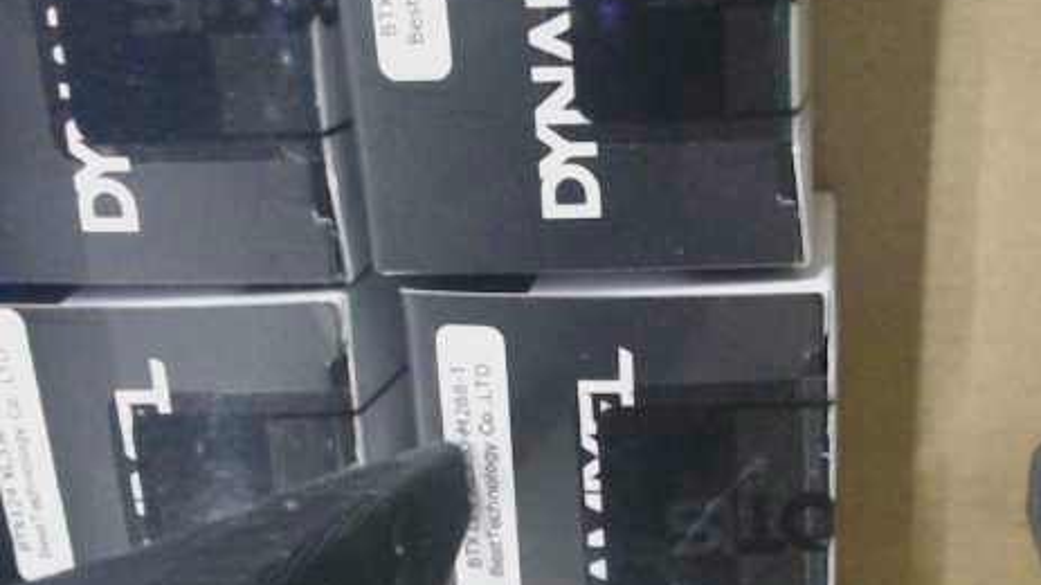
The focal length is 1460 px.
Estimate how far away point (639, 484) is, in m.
0.17
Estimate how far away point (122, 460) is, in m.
0.17
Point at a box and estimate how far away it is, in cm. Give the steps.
Pixel: (576, 68)
Opposite edges: (354, 86), (803, 77)
Apparent size = √((803 − 354)² + (86 − 77)²) = 449 px
Real size ≈ 4.7 cm
Depth = focal length × real size / apparent size = 1460 × 4.7 / 449 = 15.3 cm
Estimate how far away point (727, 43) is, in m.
0.15
